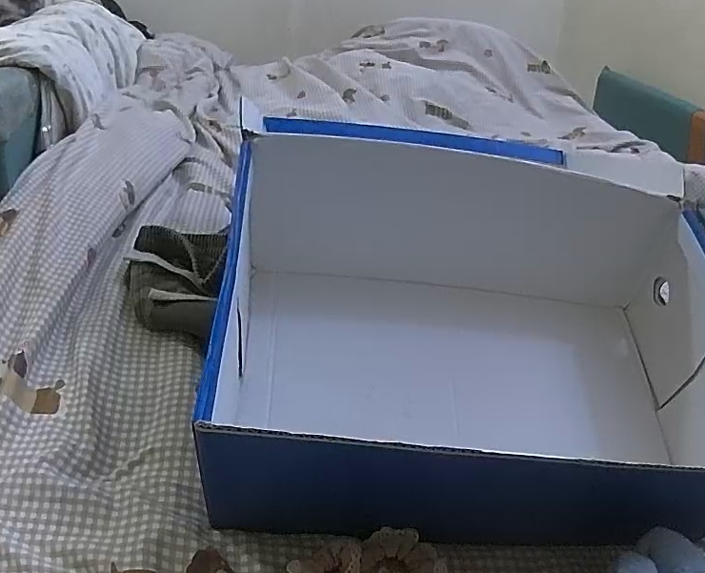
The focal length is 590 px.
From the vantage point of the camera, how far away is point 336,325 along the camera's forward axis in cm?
43.5

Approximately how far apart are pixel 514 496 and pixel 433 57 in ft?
4.337

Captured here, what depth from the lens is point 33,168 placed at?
0.593m

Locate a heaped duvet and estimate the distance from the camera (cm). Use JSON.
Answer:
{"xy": [186, 67], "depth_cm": 129.5}

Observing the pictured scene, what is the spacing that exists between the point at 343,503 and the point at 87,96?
70.5 centimetres

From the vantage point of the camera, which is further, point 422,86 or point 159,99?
point 422,86

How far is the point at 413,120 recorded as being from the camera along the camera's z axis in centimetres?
121.1

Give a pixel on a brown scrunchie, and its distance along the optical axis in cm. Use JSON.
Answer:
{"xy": [376, 572], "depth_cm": 28.2}

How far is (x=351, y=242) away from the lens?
0.450 m

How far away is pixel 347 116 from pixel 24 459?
951mm

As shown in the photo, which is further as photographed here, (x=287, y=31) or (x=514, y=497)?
(x=287, y=31)

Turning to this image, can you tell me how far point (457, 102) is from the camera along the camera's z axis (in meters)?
1.306

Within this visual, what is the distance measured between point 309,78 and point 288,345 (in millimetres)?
1013

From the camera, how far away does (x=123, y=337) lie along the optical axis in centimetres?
44.5

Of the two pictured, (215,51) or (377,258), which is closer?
(377,258)

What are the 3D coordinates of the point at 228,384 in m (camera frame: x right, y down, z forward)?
(-0.066, 0.052, 0.304)

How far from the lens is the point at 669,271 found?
433 mm

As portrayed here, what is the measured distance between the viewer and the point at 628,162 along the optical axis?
0.517 metres

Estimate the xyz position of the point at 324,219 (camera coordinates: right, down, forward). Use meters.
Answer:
(-0.020, -0.050, 0.435)
